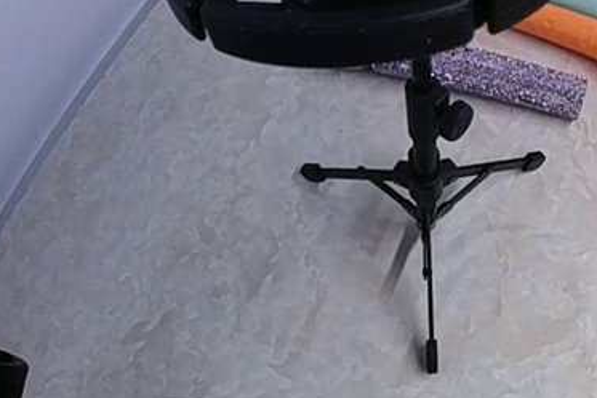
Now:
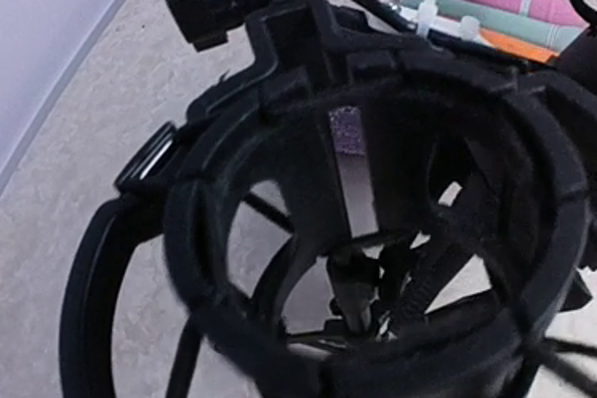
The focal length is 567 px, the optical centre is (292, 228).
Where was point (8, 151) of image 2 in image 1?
[96, 59]
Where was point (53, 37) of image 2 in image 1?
out of view
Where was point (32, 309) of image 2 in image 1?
[109, 208]
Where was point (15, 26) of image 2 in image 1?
out of view
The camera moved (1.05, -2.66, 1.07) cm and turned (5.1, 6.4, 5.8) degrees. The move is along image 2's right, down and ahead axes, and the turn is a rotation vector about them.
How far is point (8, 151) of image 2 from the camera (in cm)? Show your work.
Match in image 1: (96, 59)
Lens distortion: too large to triangulate
Estimated depth ≈ 58.2 cm
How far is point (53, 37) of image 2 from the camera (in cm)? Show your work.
Match in image 1: out of view, so can't triangulate
Estimated depth ≈ 62.3 cm
